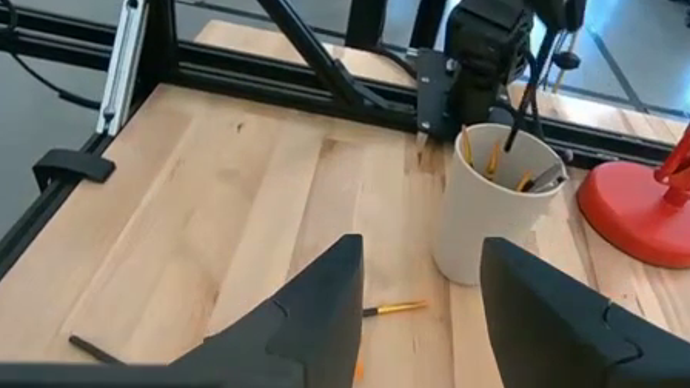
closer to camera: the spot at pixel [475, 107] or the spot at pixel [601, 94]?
the spot at pixel [475, 107]

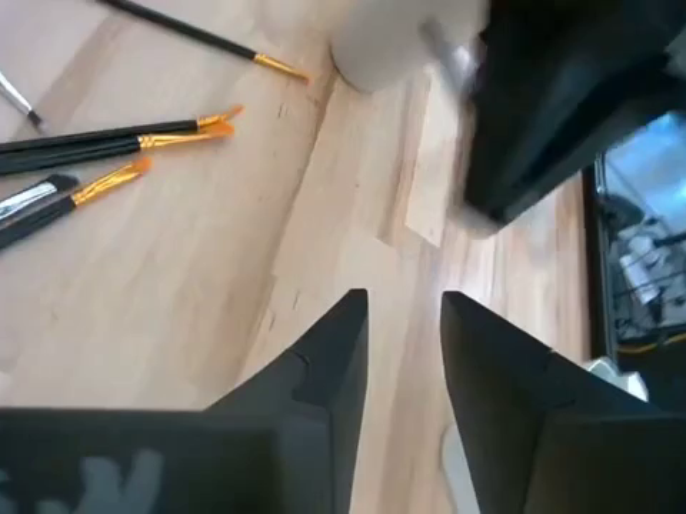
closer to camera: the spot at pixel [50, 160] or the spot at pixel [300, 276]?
the spot at pixel [50, 160]

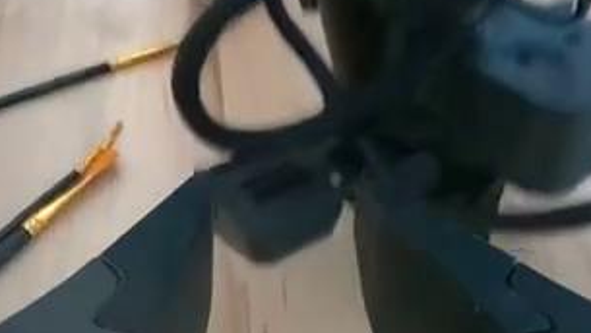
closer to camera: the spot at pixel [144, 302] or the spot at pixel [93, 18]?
the spot at pixel [144, 302]

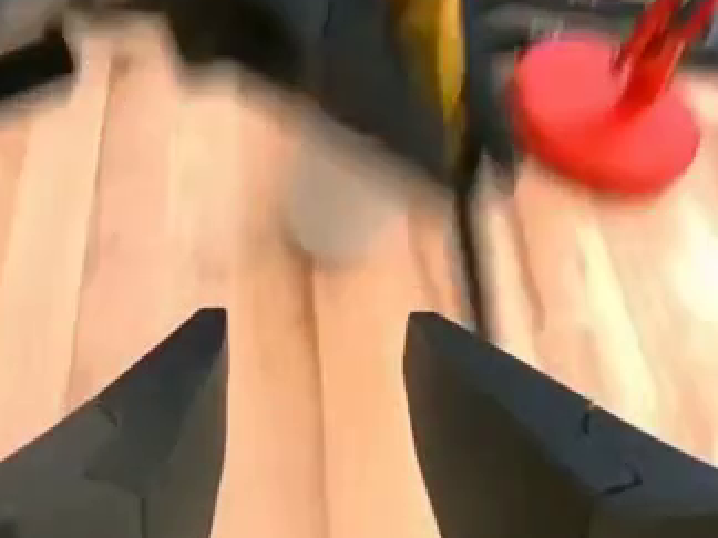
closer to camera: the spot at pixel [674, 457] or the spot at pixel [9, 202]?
the spot at pixel [674, 457]

